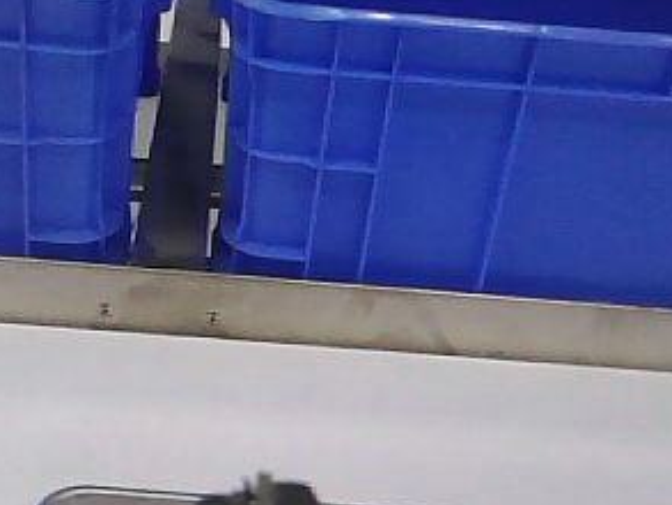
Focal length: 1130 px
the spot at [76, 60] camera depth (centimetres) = 53
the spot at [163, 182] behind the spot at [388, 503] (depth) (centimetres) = 19
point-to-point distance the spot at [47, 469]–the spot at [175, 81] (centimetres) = 41
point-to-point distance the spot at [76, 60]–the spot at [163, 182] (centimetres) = 15
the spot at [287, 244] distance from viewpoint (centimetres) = 59
